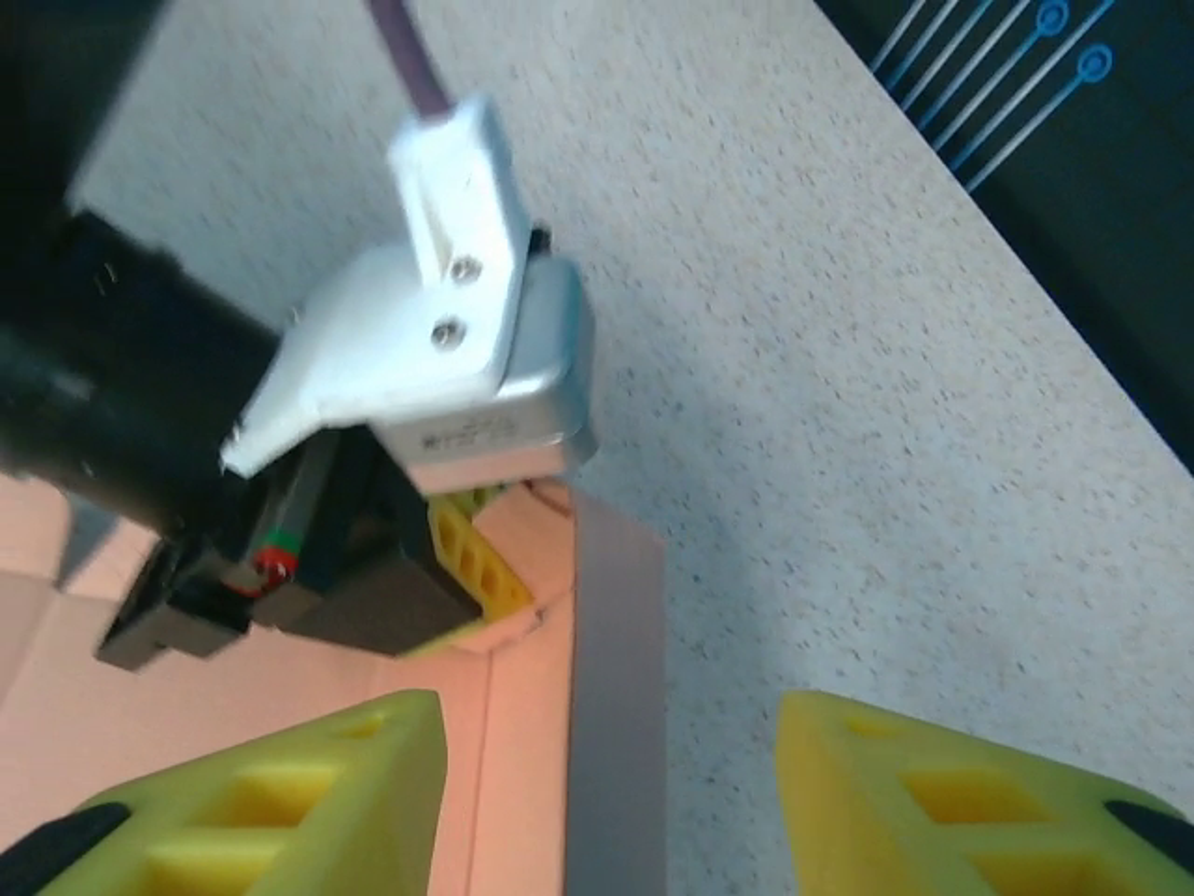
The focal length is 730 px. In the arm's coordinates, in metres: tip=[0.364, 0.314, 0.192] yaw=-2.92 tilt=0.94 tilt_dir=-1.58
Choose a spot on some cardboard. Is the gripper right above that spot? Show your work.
Cardboard: at (88, 727)
Spot straight below the gripper: (453, 776)
Gap right in the image ≈ -0.113 m
Gap up in the image ≈ 0.013 m
Image right, in the arm's axes = (cos(yaw), sin(yaw)) = (cos(-2.92), sin(-2.92)) = (-0.976, -0.220)
Image up, in the arm's axes = (-sin(yaw), cos(yaw)) = (0.220, -0.976)
Move = gap right × image right + gap up × image up = -0.113 × (-0.976, -0.220) + 0.013 × (0.220, -0.976) = (0.113, 0.012) m
Target = tip + move = (0.364, 0.314) + (0.113, 0.012) = (0.477, 0.326) m
Length of the move = √(0.113² + 0.012²) = 0.114 m
Lined up (within 0.02 m)? 0.114 ≥ 0.02, so no
